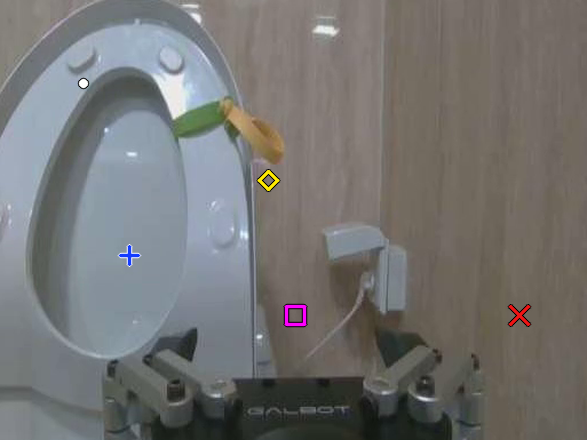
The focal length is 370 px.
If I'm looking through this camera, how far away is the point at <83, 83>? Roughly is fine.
approximately 52 centimeters
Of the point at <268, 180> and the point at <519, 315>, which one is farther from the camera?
the point at <268, 180>
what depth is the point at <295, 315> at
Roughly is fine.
approximately 85 centimeters
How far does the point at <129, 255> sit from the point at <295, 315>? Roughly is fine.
approximately 42 centimeters
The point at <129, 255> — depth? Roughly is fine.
approximately 53 centimeters
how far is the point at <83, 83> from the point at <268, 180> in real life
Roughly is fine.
approximately 42 centimeters
